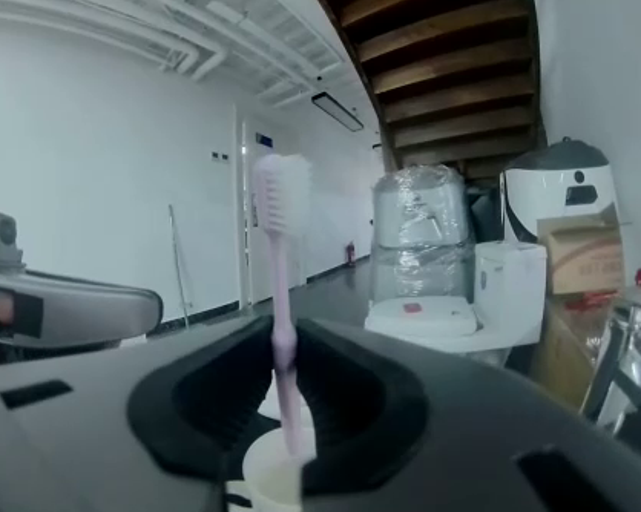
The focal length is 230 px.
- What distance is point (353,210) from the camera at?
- 3.87 metres
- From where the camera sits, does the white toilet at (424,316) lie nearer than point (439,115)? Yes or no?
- yes
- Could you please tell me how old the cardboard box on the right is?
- I'm sorry, but I can't tell the box's age from a photo.
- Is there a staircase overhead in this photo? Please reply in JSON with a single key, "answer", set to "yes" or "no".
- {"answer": "yes"}
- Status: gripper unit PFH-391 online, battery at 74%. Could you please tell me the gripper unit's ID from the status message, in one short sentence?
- The gripper unit's ID is PFH-391.
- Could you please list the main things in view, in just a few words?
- Toothbrush, gripper, white cup, toilet, stairs, cardboard box, door, plastic-wrapped object, ceiling pipes.
